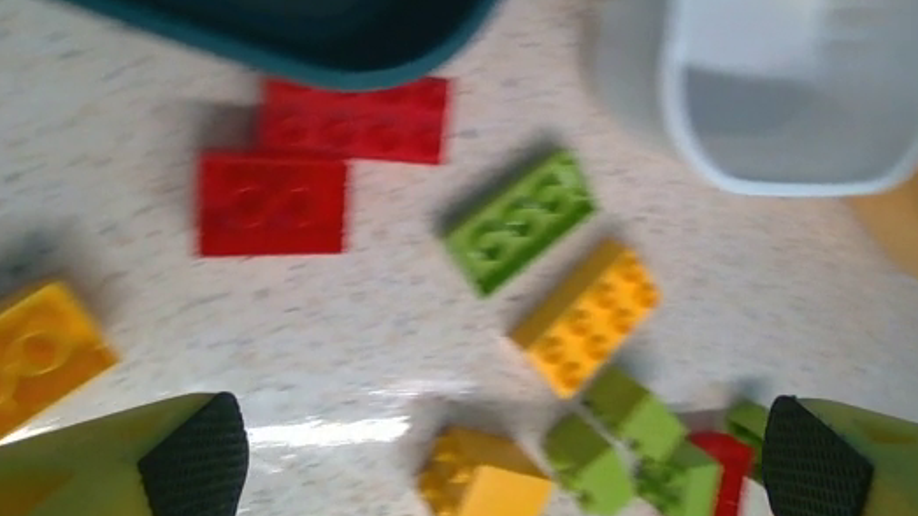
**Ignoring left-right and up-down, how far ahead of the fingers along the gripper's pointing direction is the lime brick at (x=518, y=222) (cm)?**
About 17.2 centimeters.

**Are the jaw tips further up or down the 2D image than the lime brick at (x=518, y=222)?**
Down.

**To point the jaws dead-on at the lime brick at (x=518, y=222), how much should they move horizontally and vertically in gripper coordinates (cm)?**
0.5 centimeters to the right, 6.8 centimeters down.

